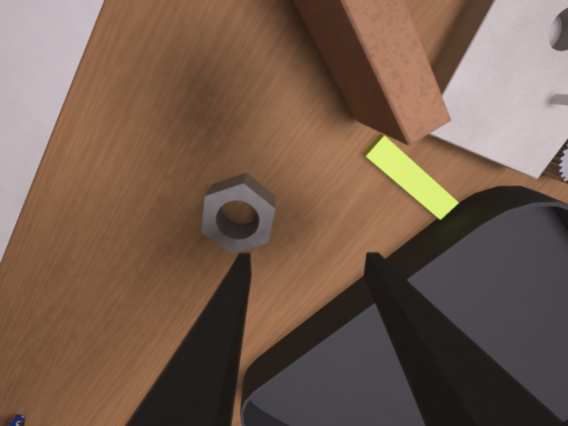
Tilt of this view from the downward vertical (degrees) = 25
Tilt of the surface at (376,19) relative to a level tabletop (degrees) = 0
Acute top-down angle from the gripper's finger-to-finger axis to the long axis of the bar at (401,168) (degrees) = 38
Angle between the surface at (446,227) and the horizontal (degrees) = 90
